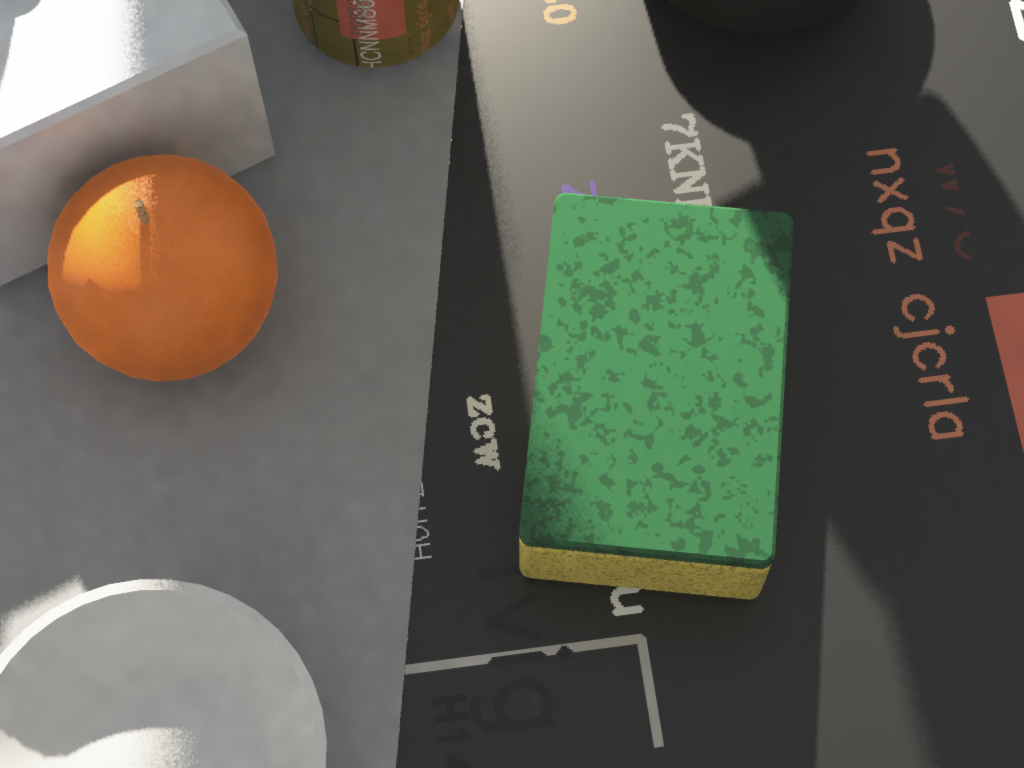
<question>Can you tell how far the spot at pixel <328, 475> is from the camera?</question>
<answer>Roughly 57.6cm from the viewpoint.</answer>
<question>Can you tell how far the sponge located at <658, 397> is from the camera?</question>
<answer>Roughly 54.7cm from the viewpoint.</answer>
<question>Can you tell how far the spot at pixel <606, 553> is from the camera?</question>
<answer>Roughly 53.5cm from the viewpoint.</answer>
